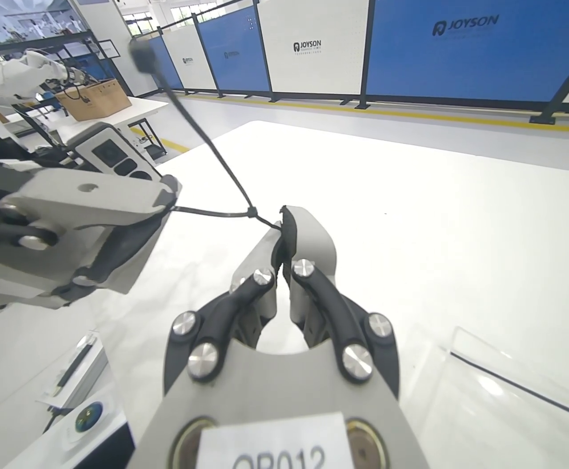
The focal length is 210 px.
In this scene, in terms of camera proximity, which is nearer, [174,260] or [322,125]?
[174,260]

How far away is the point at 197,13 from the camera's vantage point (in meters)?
2.56

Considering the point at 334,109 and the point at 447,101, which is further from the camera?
the point at 334,109

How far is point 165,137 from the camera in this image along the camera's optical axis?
2278mm

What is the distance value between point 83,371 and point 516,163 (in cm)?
139.0

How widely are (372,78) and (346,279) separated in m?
2.36

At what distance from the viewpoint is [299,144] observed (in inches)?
19.37

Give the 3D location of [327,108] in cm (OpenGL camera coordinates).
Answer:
(44.1, 127.9, -222.4)

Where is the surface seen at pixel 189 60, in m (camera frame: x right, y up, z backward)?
(-1.515, 2.521, -3.056)

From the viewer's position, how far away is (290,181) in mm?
391

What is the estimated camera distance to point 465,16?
1.38m

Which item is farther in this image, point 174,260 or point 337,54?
point 337,54

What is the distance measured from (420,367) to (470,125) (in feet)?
6.82

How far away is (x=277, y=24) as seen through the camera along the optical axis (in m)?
2.10

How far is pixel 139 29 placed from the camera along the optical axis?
3405mm

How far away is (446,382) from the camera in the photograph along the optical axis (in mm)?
160

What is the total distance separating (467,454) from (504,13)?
2300 millimetres

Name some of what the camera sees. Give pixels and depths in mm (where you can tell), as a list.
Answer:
- thin black strip [502, 378]: 155 mm
- white sticker [276, 440]
- cardboard box [95, 100]: 1174 mm
- black zip tie [214, 214]
